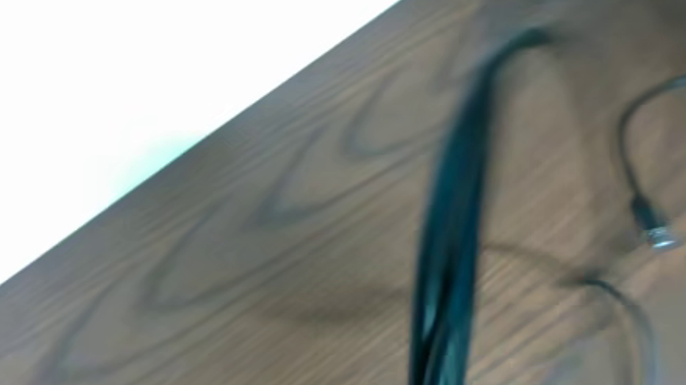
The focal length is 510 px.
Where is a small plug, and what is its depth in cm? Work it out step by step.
Location: (650, 219)
Opposite edges: (636, 195), (666, 248)
Apparent size = sqrt((666 - 636)**2 + (248 - 195)**2) = 61 px
Actual size ~ 4.7 cm
Depth = focal length * actual size / apparent size = 510 * 4.7 / 61 = 39.3 cm
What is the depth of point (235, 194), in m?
0.433
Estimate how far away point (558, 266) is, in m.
0.387
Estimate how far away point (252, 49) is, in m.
0.426
